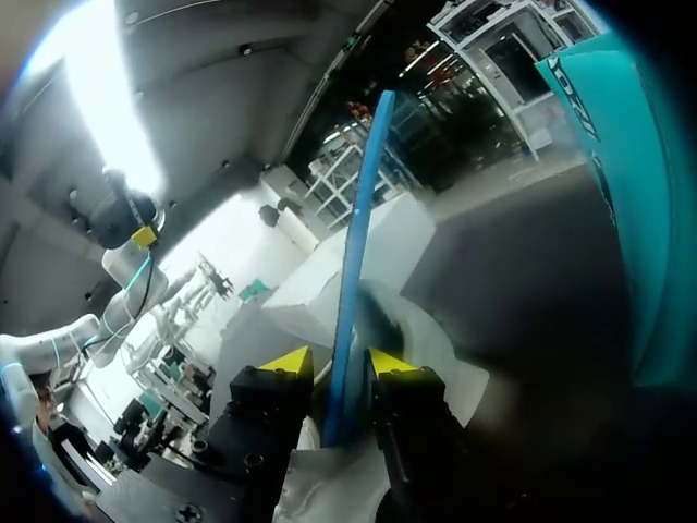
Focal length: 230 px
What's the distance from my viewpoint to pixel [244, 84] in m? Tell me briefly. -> About 2.38 m.
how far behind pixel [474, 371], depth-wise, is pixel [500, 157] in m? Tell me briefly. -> 2.29 m, approximately.
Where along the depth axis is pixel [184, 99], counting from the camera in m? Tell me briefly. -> 1.86 m, roughly.
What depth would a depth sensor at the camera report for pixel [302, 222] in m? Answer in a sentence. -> Its depth is about 5.14 m.
